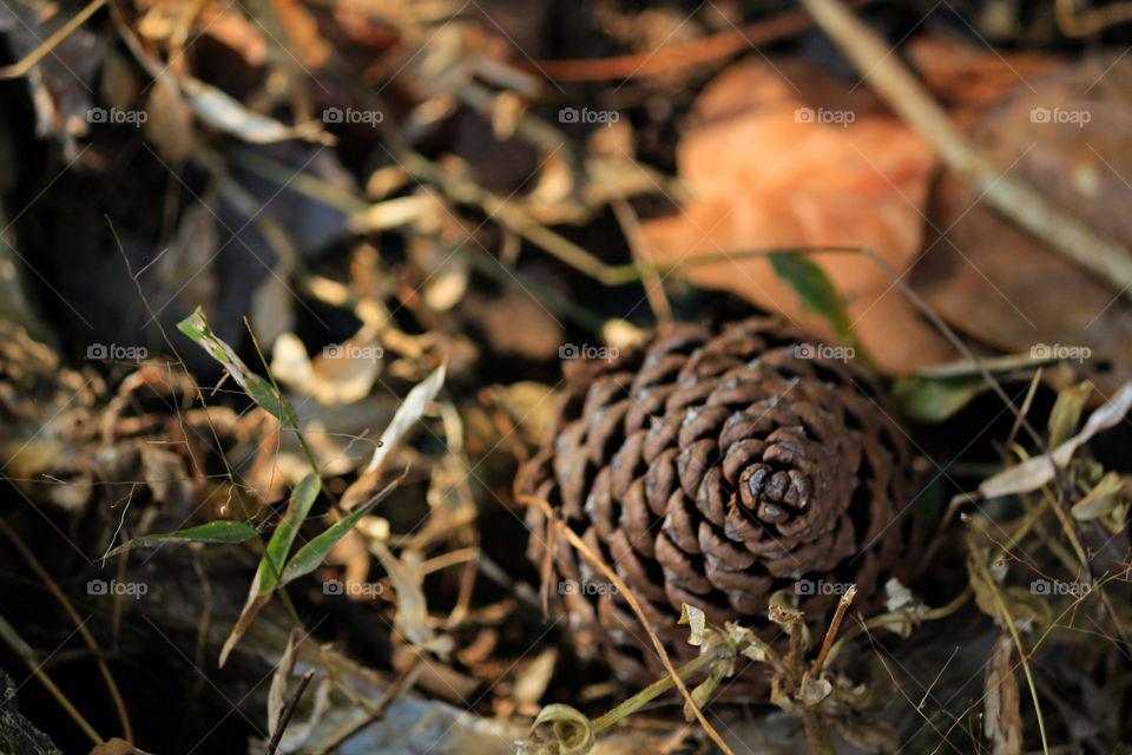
> how far is it the green leaf at (193, 536) to the thin twig at (833, 630)
Give it in meters. A rough figure will do.
0.09
> How distant is the curled dry leaf at (804, 199) from the surface at (320, 21) (meters)? A rough figure will do.
0.12
> Give me the direct distance from the pine cone at (718, 488) to the surface at (591, 37). Give it in meters. A rough figure will do.
0.15
> Seen from the camera, which is farther off, the curled dry leaf at (804, 199) or the thin twig at (833, 630)?
curled dry leaf
> Is it the case that the pine cone is closer to the camera than the surface at (320, 21)?
yes
